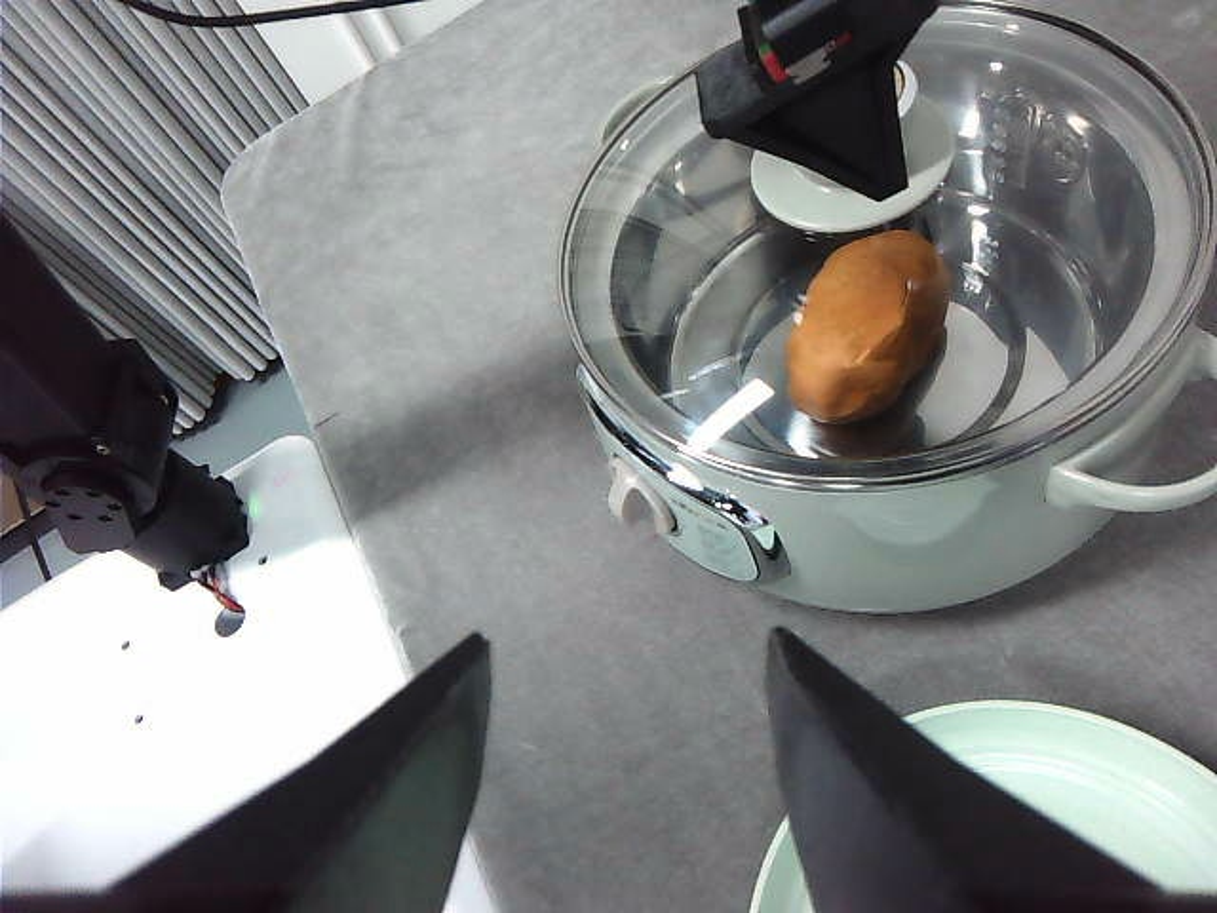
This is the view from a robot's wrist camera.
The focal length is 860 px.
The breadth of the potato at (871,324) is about 6.4 cm.
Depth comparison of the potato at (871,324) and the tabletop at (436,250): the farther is the tabletop.
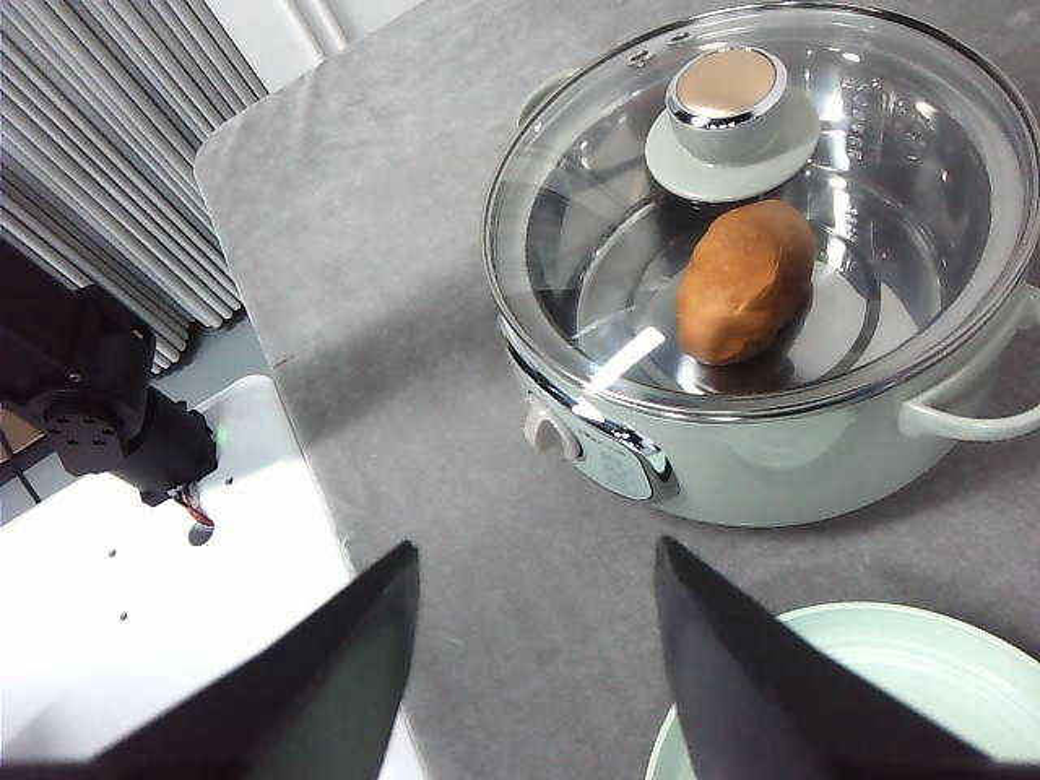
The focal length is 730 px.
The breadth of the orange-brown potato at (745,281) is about 6.2 cm.
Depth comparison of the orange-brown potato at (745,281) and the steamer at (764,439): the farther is the orange-brown potato.
